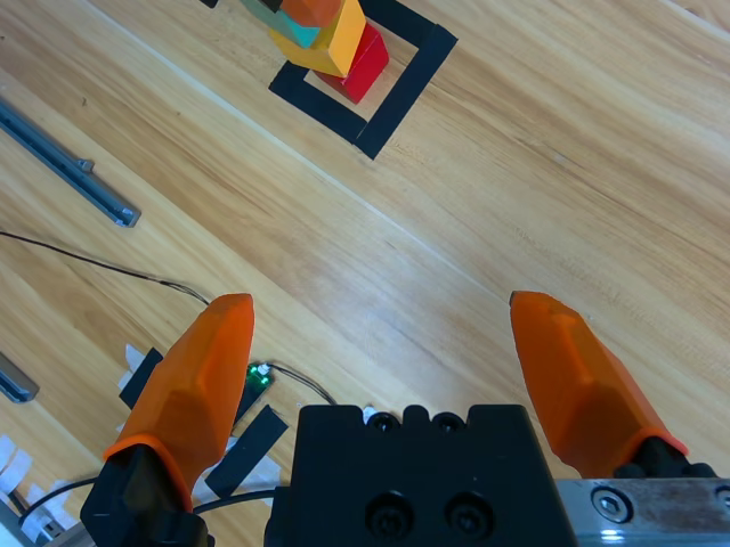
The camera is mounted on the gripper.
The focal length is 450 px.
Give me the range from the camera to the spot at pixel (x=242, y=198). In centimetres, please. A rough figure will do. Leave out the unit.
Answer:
35
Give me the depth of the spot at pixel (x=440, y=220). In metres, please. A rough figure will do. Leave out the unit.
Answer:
0.32
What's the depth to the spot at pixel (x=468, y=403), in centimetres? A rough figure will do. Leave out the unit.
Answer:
32
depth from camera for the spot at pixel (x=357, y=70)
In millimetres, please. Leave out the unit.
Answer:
292
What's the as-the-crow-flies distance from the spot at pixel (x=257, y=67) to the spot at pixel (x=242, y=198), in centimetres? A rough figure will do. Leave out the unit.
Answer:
10
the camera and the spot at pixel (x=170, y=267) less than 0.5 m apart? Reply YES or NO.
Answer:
YES
